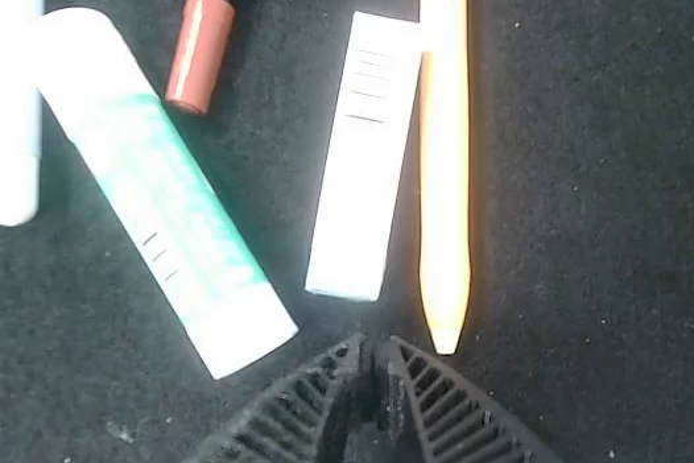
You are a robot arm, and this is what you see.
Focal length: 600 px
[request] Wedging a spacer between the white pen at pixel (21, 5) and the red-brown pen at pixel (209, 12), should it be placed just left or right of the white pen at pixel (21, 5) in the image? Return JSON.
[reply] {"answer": "right"}
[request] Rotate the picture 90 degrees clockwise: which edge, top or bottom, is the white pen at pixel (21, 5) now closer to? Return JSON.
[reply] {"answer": "top"}
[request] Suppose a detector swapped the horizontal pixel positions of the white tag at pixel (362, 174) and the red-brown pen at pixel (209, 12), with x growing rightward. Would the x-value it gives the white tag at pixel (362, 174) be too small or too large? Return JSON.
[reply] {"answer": "too small"}
